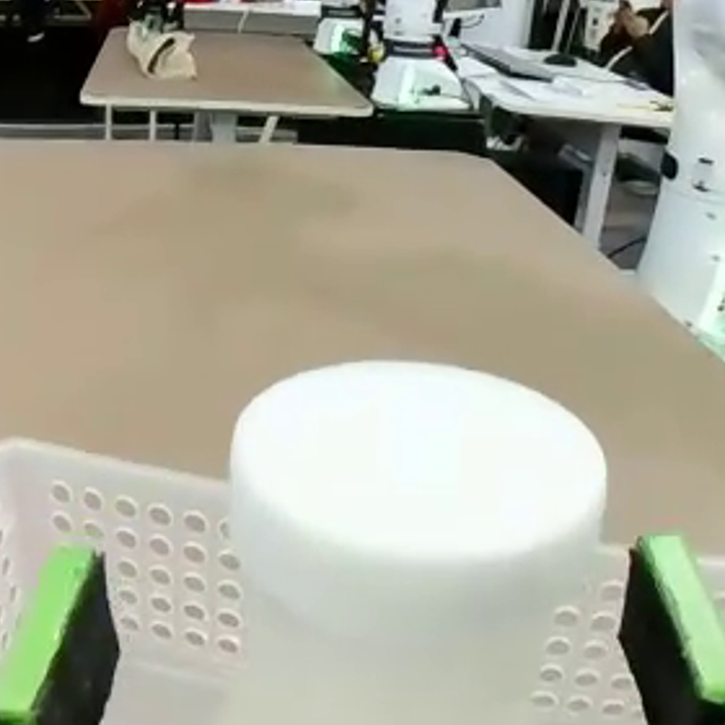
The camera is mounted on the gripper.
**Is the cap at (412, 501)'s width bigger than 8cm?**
no

